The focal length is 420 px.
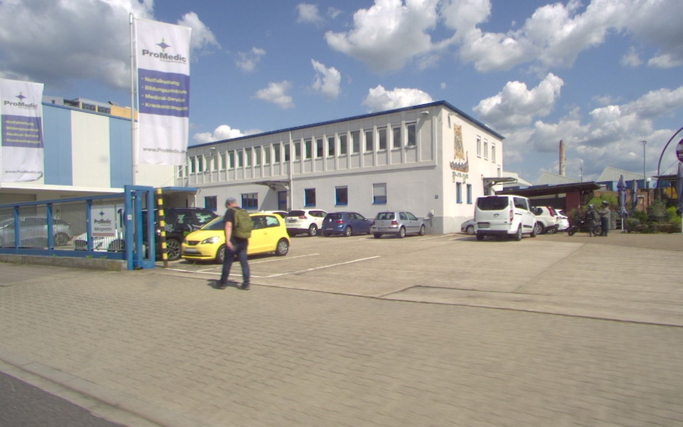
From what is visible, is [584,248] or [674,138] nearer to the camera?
[584,248]

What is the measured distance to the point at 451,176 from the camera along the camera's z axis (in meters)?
26.5

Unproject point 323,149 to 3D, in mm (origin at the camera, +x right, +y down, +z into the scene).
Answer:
(-1256, -4506, 30816)

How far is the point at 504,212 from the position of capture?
59.1 feet

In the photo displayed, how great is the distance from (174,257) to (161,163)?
2968mm

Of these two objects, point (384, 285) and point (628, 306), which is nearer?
point (628, 306)

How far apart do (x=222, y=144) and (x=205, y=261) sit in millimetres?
26005

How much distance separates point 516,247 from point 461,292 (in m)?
9.49

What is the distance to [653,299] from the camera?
6.27 metres

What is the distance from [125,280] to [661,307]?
10107 millimetres

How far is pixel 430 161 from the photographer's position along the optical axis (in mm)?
25828

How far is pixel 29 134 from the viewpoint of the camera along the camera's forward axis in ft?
60.8

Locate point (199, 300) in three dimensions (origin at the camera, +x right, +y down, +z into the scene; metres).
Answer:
(-2.40, 1.42, 7.23)

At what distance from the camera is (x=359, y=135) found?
28.9 metres

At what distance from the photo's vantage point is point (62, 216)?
45.3ft

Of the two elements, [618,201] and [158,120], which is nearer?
[158,120]

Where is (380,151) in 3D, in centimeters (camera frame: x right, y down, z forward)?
(263, -397, 2797)

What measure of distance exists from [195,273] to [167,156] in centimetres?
425

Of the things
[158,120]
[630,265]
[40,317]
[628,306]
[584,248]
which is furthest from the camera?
[584,248]

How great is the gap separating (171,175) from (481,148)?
30210mm

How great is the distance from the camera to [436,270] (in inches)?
399

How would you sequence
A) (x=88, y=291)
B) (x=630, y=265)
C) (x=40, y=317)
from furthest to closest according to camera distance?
1. (x=630, y=265)
2. (x=88, y=291)
3. (x=40, y=317)

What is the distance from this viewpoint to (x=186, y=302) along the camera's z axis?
7.14 meters
